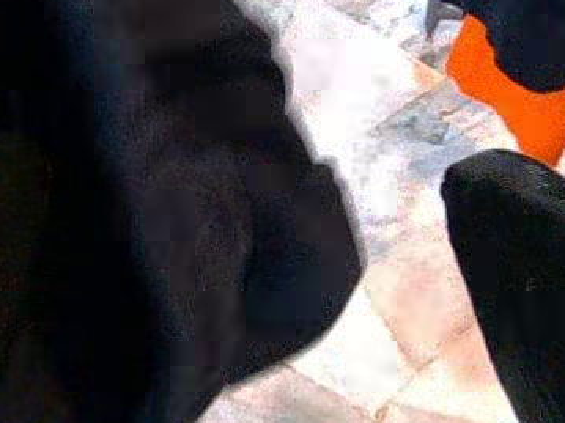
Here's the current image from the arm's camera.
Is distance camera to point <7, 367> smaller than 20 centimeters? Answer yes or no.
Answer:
Yes
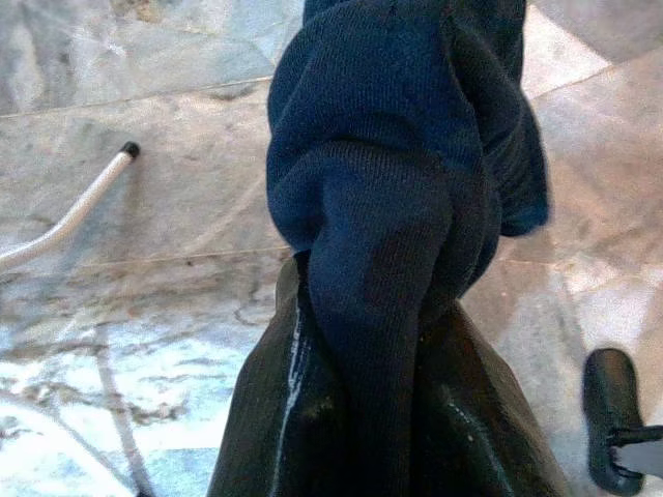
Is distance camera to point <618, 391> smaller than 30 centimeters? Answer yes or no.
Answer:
No
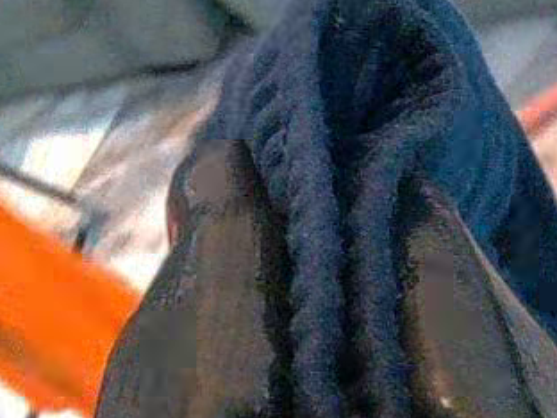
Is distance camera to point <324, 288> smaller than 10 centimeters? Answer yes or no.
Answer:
Yes
